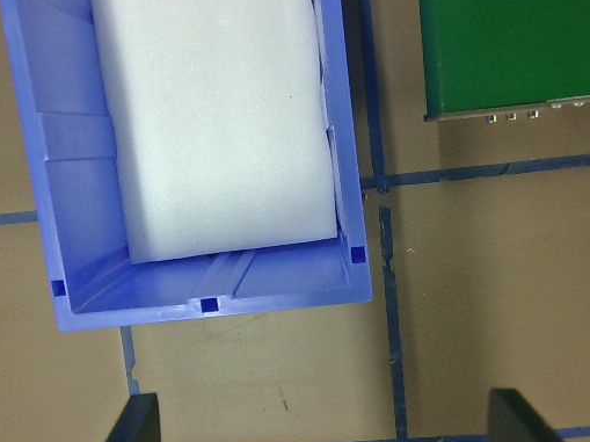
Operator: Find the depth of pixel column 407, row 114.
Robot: 443 millimeters
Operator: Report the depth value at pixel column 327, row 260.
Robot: 392 millimeters
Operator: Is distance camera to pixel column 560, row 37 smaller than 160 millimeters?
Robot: Nope
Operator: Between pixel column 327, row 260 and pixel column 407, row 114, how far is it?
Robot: 145 millimeters
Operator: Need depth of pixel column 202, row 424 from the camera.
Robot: 496 millimeters
